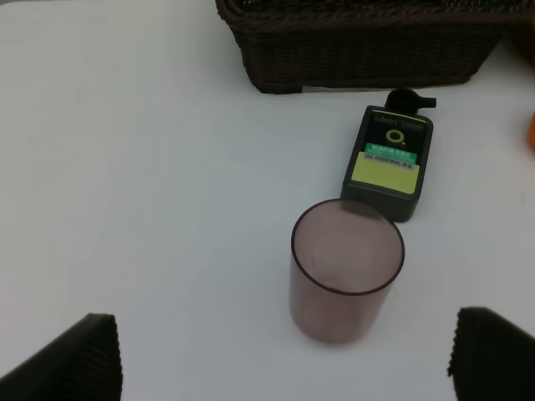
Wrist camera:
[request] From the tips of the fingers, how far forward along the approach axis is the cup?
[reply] 21.7 cm
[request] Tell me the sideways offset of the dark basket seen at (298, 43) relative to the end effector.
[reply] 2.3 cm to the right
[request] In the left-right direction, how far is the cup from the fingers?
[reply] 5.2 cm to the right
